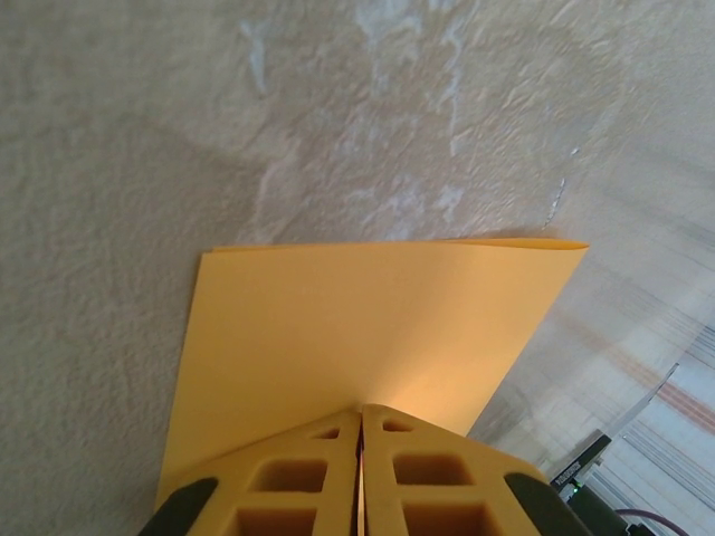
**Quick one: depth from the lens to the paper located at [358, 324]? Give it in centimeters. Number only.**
7.2

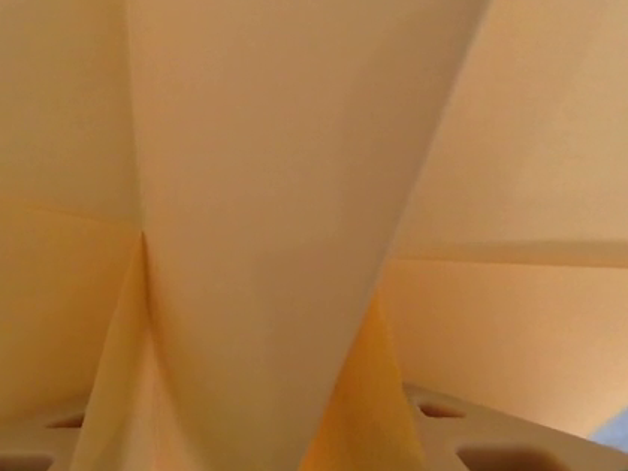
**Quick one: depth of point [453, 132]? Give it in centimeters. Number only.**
9.3

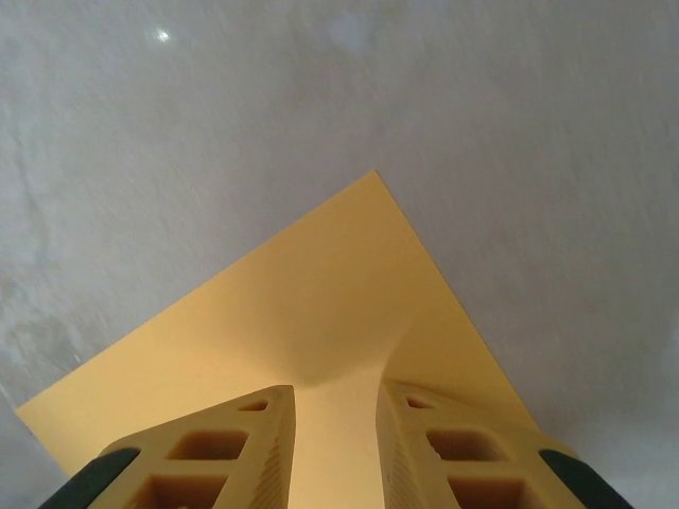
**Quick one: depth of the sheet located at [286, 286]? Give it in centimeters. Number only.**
9.2

